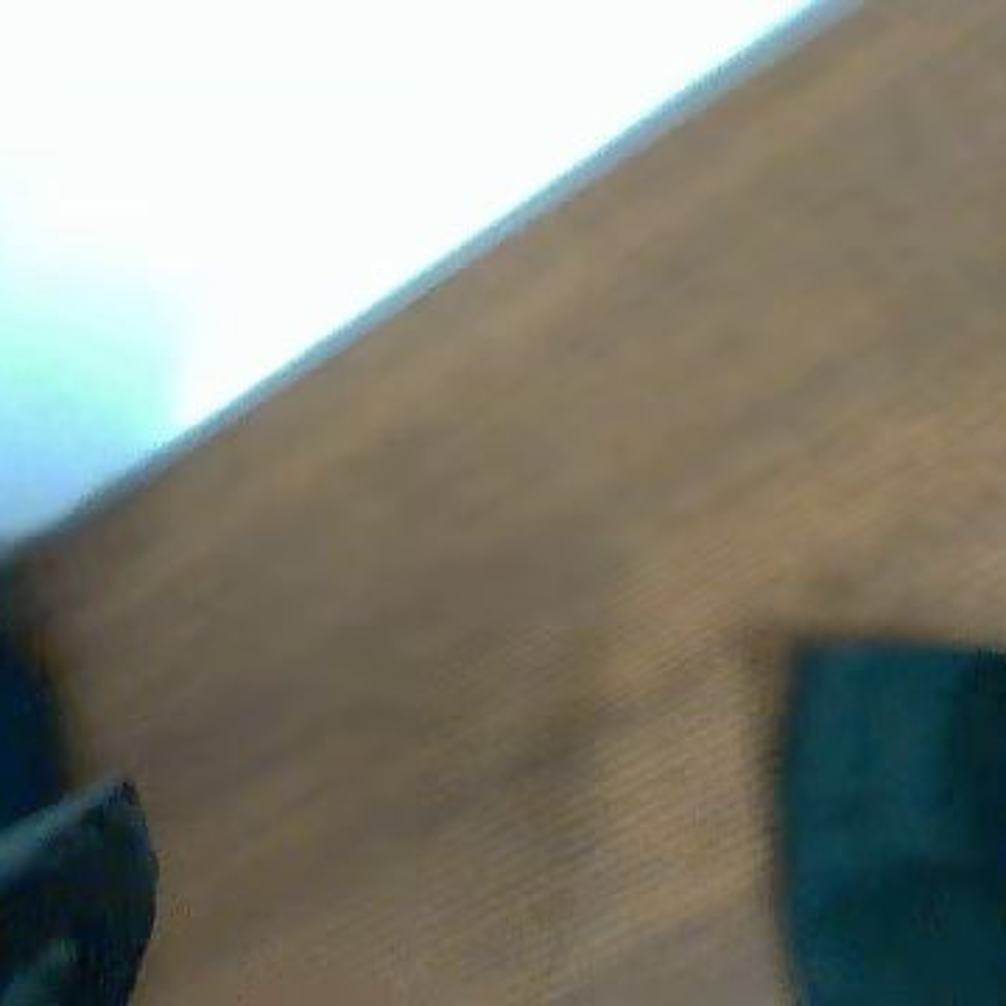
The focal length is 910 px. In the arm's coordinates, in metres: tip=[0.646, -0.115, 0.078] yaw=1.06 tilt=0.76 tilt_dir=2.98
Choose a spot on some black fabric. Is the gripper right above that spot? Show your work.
Black fabric: at (934, 727)
Where the gripper would land: (722, 787)
Error right in the picture ≈ 0.038 m
Error up in the picture ≈ 0.011 m
Picture right, in the arm's axes = (cos(yaw), sin(yaw)) = (cos(1.06), sin(1.06)) = (0.489, 0.872)
Picture up, in the arm's axes = (-sin(yaw), cos(yaw)) = (-0.872, 0.489)
Move = error right × picture right + error up × picture up = 0.038 × (0.489, 0.872) + 0.011 × (-0.872, 0.489) = (0.009, 0.039) m
Target = tip + move = (0.646, -0.115) + (0.009, 0.039) = (0.655, -0.076) m
Distance to move = √(0.009² + 0.039²) = 0.040 m
Lined up (within 0.02 m)? 0.040 ≥ 0.02, so no
